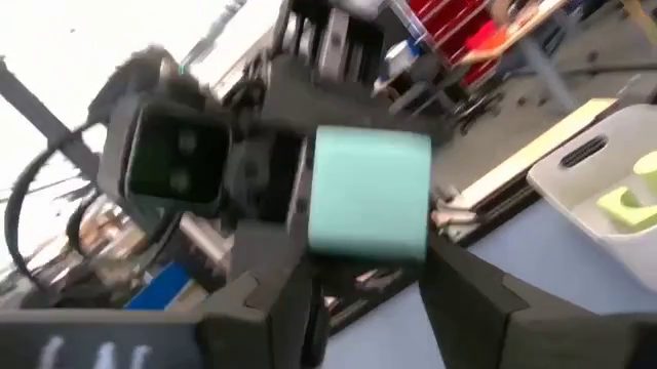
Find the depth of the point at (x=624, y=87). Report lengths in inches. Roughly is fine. 80 inches
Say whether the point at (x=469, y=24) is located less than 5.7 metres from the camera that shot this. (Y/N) Y
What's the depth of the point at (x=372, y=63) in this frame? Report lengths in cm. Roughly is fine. 18 centimetres
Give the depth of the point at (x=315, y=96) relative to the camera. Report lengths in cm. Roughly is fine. 13 centimetres
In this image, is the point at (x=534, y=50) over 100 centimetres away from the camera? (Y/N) Y
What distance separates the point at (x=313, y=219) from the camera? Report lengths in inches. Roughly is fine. 4 inches
